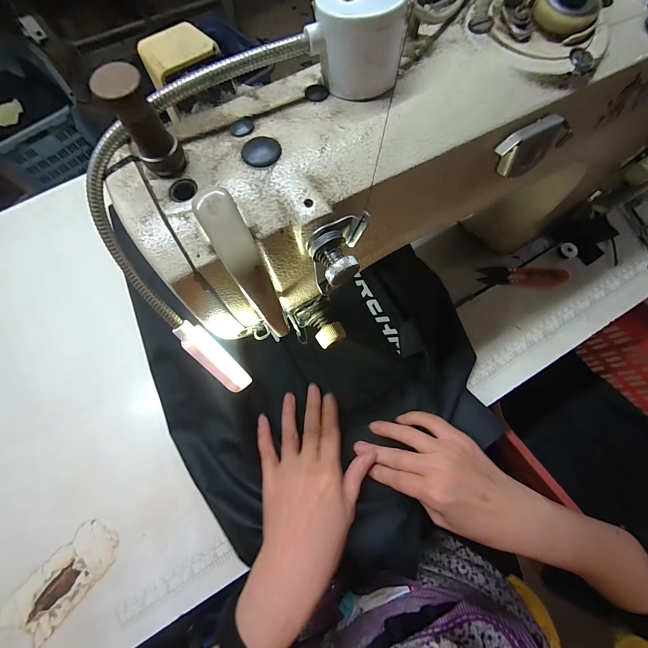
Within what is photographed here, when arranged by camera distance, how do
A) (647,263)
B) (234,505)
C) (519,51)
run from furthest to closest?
(647,263)
(234,505)
(519,51)

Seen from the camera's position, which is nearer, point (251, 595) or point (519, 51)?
point (519, 51)

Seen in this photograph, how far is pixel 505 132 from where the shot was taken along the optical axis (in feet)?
0.463

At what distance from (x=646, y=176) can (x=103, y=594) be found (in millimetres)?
640

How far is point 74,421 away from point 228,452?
0.189m

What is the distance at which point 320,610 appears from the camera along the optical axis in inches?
15.92

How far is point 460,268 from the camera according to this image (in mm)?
381

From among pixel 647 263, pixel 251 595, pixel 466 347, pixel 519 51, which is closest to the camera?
pixel 519 51

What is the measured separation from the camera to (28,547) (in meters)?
0.288

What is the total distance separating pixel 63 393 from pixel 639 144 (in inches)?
24.46

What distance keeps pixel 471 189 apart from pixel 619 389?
0.872 meters

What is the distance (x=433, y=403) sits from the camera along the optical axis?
304mm

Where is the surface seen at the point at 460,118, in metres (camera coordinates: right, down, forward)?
(0.062, -0.093, 0.134)

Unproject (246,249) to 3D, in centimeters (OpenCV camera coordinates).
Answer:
(-2.4, -2.3, 9.2)

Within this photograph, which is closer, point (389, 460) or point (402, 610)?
point (389, 460)

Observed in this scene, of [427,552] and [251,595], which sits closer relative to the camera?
[251,595]

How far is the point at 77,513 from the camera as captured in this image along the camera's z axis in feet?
0.975

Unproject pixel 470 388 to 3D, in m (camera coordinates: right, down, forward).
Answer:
(0.165, 0.073, 0.331)

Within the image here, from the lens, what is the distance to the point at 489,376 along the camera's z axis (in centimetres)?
33.4

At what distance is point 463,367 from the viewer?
0.322 meters

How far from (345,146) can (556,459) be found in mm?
841

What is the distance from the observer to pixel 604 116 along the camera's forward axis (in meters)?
0.172

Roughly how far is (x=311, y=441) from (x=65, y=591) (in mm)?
274
